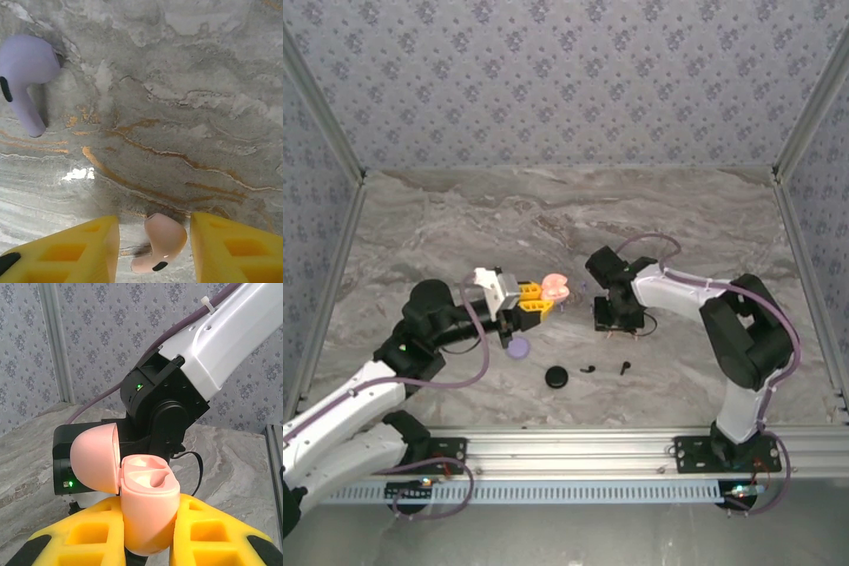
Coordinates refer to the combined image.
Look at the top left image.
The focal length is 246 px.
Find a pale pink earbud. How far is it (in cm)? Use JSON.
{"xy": [162, 240], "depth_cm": 8.9}
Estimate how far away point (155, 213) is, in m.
0.10
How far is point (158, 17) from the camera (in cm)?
7.1
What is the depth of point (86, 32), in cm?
7.5
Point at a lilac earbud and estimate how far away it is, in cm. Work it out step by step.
Pixel: (24, 85)
Edge pixels: (15, 114), (35, 37)
Size in pixels = √((35 − 15)² + (114 − 37)²) = 80 px
Physical size ≈ 2.5 cm
Distance from the camera = focal length × physical size ÷ size in pixels = 246 × 2.5 ÷ 80 = 7.7 cm
